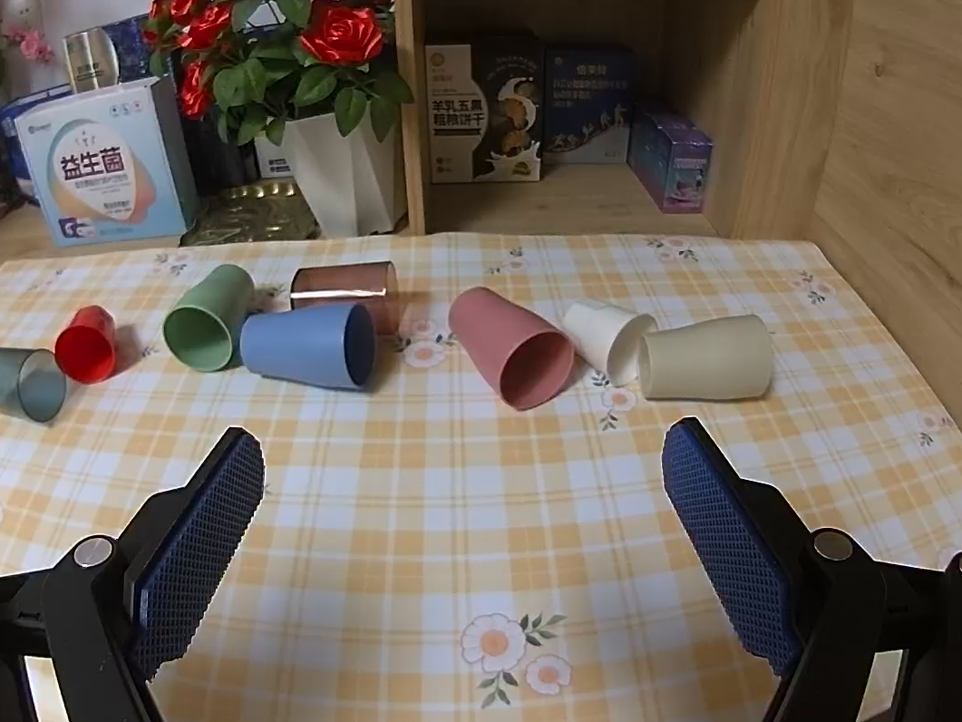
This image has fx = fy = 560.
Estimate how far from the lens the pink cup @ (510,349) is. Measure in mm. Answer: 411 millimetres.
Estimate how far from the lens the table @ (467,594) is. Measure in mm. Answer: 314 millimetres.
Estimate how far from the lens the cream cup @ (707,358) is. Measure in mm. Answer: 413 millimetres.
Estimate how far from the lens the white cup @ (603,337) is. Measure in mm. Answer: 441 millimetres.
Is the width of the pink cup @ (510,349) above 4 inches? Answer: no
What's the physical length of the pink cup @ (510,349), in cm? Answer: Best guess, 11.9 centimetres.
